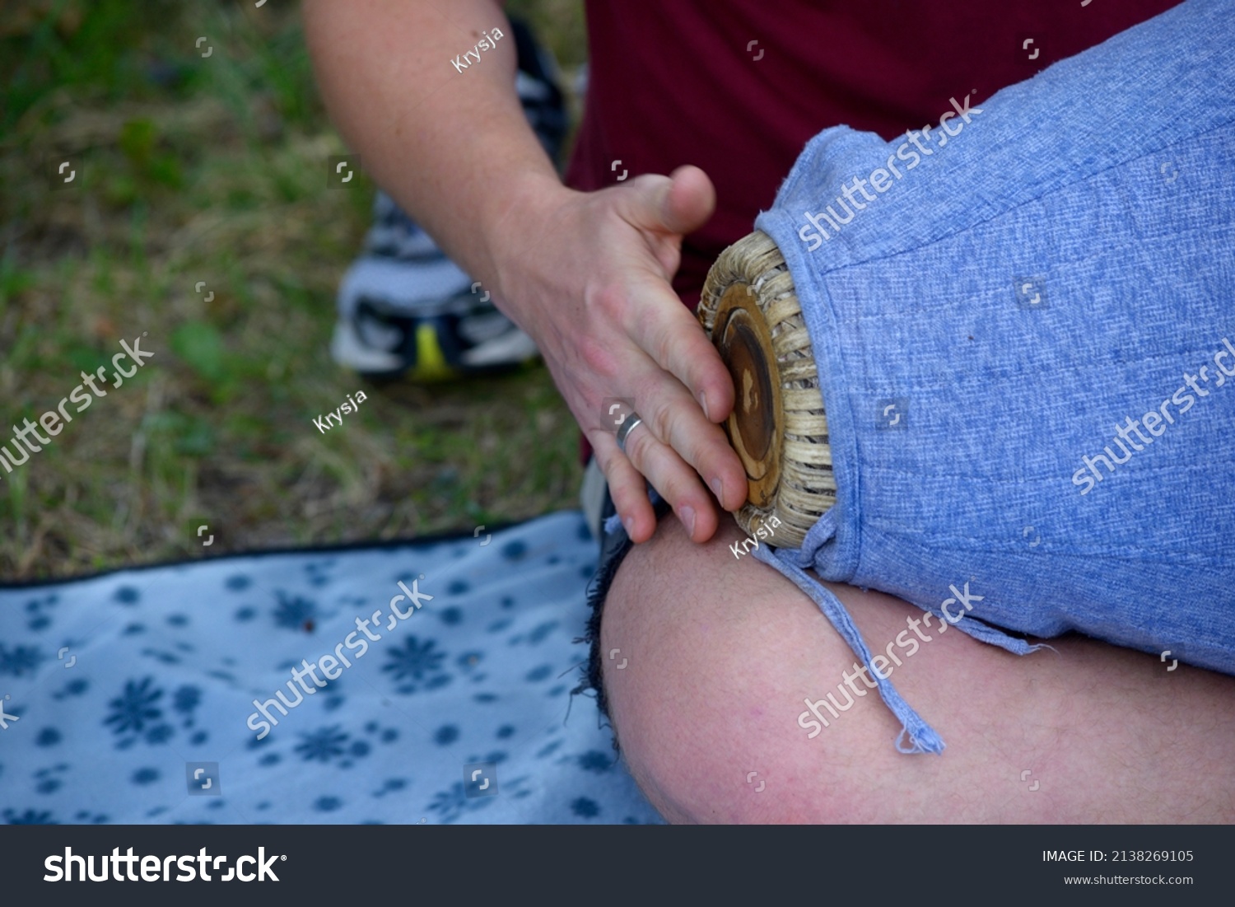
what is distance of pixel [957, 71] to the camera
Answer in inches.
28.2 in.
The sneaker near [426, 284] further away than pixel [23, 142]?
Nope.
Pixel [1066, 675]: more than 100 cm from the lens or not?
Nope.
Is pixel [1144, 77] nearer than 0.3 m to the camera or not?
Nope.
